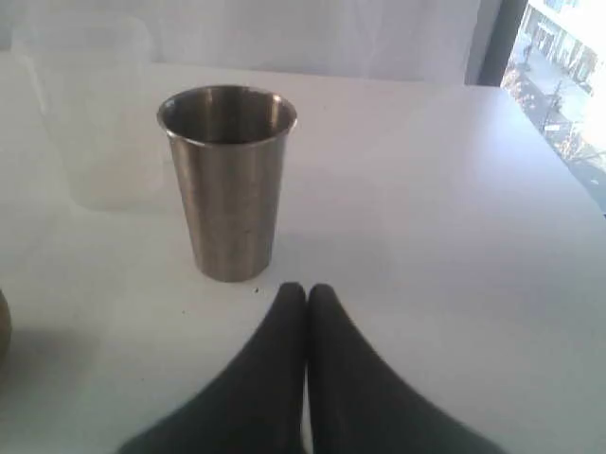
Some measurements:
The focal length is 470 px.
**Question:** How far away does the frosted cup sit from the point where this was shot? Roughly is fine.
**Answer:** About 14 inches

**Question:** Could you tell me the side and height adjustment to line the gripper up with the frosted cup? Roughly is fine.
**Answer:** Left by 6 inches, up by 2 inches

